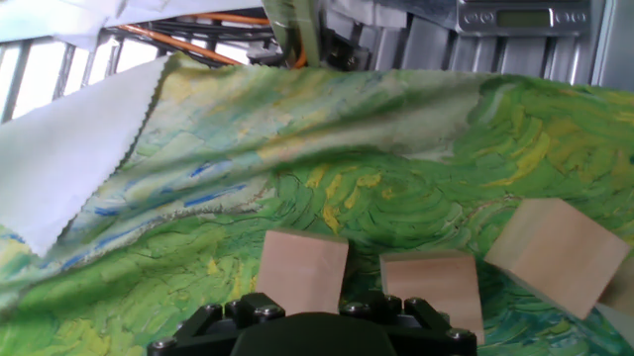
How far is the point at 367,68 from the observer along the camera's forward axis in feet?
1.240

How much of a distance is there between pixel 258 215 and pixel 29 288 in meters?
0.191

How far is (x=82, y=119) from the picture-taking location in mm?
374

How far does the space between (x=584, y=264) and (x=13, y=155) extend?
0.442m

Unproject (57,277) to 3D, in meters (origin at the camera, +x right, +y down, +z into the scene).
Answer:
(-0.212, 0.084, 0.364)

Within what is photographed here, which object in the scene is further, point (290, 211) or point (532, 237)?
point (290, 211)

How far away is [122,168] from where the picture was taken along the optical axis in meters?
0.375

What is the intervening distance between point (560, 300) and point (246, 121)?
267mm

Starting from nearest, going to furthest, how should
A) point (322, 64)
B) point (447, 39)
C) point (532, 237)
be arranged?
point (532, 237) → point (322, 64) → point (447, 39)

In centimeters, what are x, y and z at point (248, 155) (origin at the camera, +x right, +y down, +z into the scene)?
(-5.7, -1.4, 35.2)

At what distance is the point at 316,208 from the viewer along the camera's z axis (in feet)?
1.209

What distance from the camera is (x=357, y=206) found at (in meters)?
0.368

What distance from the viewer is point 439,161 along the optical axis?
1.203 feet

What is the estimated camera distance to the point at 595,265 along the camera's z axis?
0.300m

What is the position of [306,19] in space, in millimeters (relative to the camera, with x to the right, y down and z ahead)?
(-8, -93, 270)

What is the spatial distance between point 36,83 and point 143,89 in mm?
97

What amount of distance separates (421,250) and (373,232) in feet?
0.133

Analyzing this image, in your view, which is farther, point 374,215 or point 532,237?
point 374,215

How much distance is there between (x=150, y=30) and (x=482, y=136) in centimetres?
29.3

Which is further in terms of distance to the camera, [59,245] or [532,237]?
[59,245]

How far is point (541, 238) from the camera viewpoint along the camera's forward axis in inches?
11.93

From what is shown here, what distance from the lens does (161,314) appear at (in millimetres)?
367

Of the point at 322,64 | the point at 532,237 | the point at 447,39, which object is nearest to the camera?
the point at 532,237
